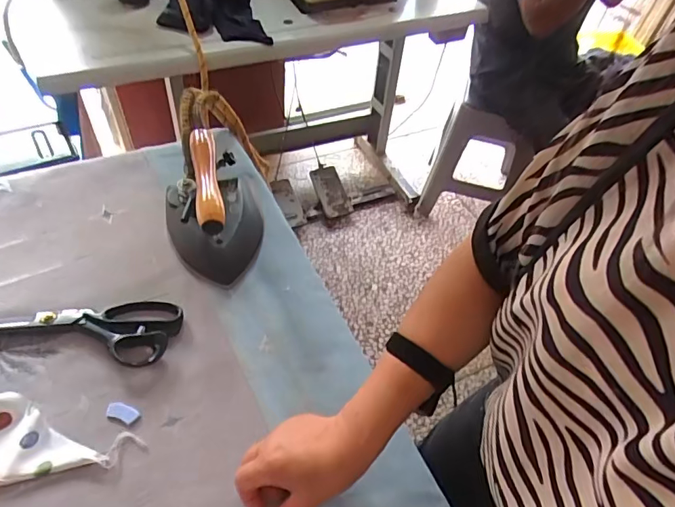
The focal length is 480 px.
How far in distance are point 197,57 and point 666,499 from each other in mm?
1256

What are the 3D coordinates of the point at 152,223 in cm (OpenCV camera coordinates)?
(-26.5, -4.3, 69.3)

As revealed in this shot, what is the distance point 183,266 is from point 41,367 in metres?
0.201

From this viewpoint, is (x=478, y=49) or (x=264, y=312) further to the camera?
(x=478, y=49)

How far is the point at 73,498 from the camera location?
47.4 centimetres

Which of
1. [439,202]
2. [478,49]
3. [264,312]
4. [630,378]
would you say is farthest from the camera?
[439,202]

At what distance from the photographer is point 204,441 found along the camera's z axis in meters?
0.516

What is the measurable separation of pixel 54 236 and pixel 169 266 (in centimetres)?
16.4

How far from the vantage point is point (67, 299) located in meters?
0.606

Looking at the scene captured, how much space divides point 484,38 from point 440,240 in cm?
74.3

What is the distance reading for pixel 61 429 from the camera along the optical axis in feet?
1.671

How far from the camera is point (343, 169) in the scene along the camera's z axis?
220.2cm

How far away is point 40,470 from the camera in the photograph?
0.478m

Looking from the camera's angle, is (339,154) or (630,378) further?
(339,154)

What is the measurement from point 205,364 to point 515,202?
38.9cm

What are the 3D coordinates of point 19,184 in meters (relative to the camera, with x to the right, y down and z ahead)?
(-0.478, -0.105, 0.727)

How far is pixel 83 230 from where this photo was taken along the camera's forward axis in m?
0.667

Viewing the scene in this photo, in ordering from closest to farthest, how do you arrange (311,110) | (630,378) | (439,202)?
(630,378), (439,202), (311,110)

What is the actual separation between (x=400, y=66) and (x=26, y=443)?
1885 millimetres

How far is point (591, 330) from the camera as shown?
0.267 metres

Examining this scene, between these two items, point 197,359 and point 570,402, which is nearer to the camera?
point 570,402

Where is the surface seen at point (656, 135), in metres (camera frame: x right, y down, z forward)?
(0.170, -0.063, 0.257)

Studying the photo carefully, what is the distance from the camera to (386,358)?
45.4cm
